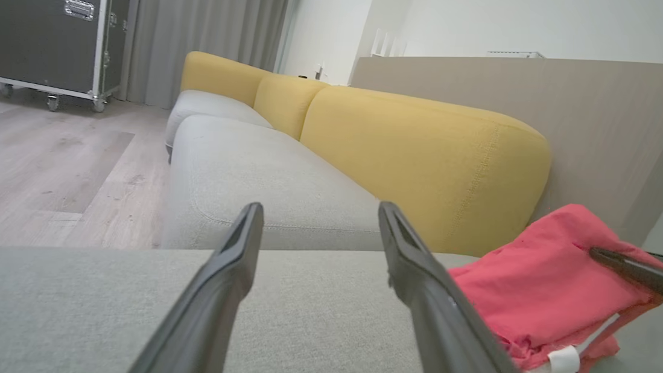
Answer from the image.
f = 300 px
Operator: 0.6 m: is the garment at x=536, y=284 farther than that from the camera? Return a boolean.
Robot: False
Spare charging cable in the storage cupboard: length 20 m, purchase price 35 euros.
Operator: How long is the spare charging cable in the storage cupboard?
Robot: The spare charging cable is 20 m long.
Operator: the depth at the spot at pixel x=578, y=285? Give it in m.
Robot: 0.290 m
Operator: Of the black wheeled case at x=35, y=17 and the wooden floor at x=23, y=162, is the latter farther from the camera? Return a boolean.
Robot: False
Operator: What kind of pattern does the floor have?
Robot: Wood-grain planks
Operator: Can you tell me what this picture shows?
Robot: A gripper's two dark fingers reach over a grey and yellow sofa, with a pinkish-red cloth on the right and a black wheeled case in the background.
Operator: Estimate the camera's range to the spot at pixel x=636, y=280. Give it in m.
Robot: 0.269 m
